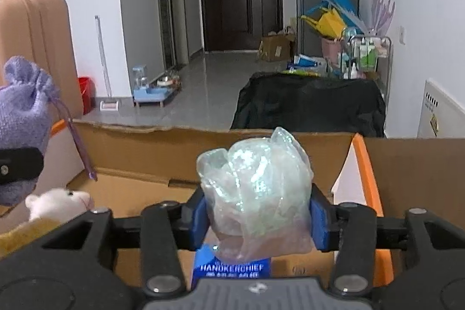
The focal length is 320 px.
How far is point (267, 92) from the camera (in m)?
1.099
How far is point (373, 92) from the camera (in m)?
0.972
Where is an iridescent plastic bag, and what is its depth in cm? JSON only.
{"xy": [257, 183], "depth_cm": 11.4}
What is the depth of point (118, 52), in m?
2.505
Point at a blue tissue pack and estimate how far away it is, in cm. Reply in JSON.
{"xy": [207, 265], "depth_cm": 19.4}
